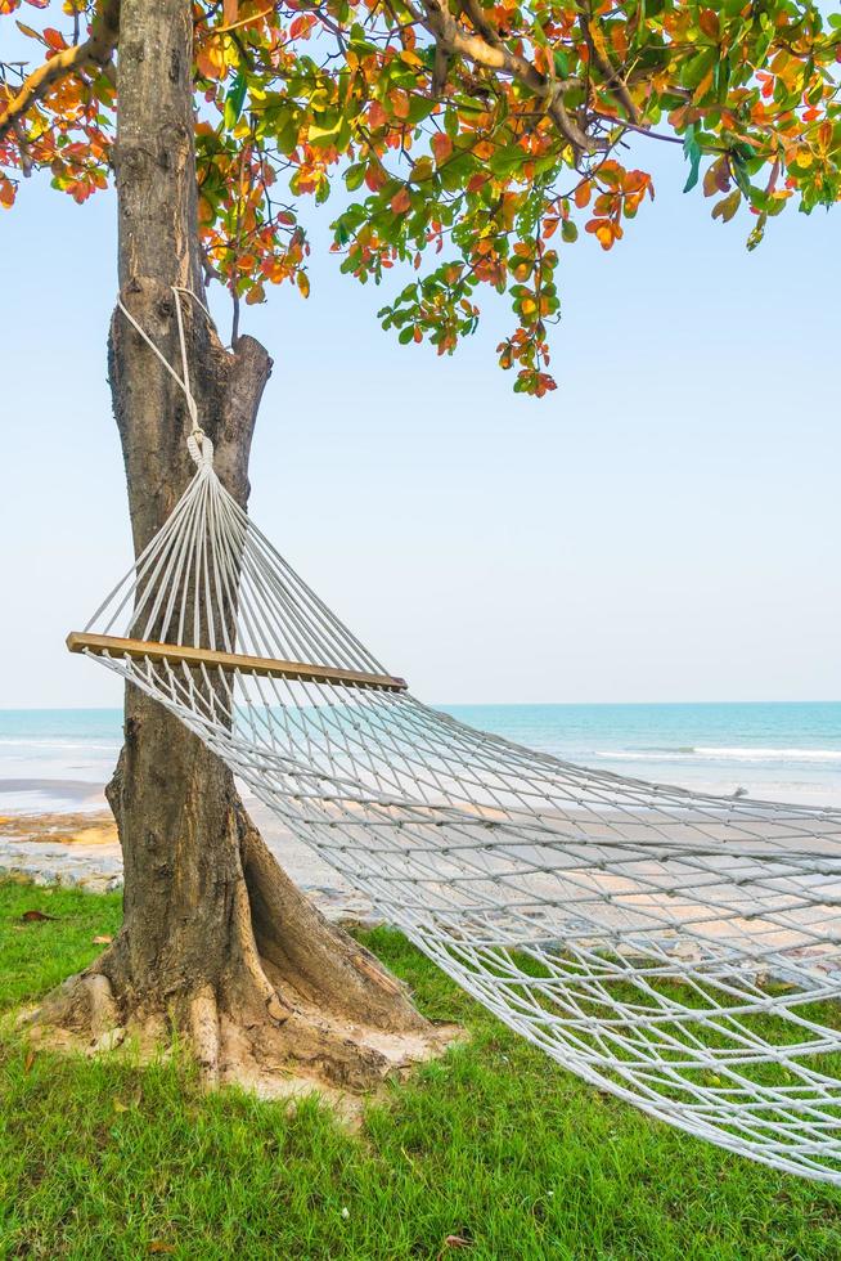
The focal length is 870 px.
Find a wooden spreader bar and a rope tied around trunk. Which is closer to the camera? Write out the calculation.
Wooden spreader bar: at (229, 662), depth: about 198.1 cm
Rope tied around trunk: at (184, 380), depth: about 230.5 cm
Compare the depths: 198.1 < 230.5
Answer: wooden spreader bar
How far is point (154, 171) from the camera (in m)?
2.32
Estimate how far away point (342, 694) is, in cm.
232.1
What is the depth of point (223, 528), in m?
2.23
